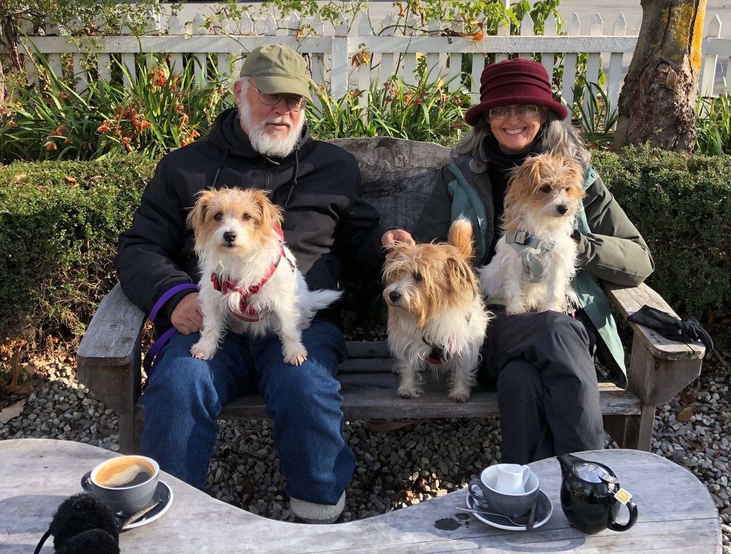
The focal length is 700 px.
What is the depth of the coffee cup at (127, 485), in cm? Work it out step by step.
Endpoints: (88, 481), (158, 481)
Physical span ≈ 20.6 cm
Span in the image = 158 − 88 = 70 px
Depth = focal length × physical span / span in the image = 700 × 20.6 / 70 = 206.0 cm
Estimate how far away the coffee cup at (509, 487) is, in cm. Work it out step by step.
Endpoints: (478, 485), (539, 485)
Physical span ≈ 18.0 cm
Span in the image = 539 − 478 = 61 px
Depth = focal length × physical span / span in the image = 700 × 18.0 / 61 = 206.6 cm
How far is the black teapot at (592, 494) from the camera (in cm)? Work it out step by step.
Endpoints: (560, 504), (636, 504)
Physical span ≈ 21.5 cm
Span in the image = 636 − 560 = 76 px
Depth = focal length × physical span / span in the image = 700 × 21.5 / 76 = 198.0 cm
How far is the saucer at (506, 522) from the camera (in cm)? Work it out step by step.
Endpoints: (457, 509), (552, 504)
Physical span ≈ 28.0 cm
Span in the image = √((552 − 457)² + (509 − 504)²) = 95 px
Depth = focal length × physical span / span in the image = 700 × 28.0 / 95 = 206.3 cm
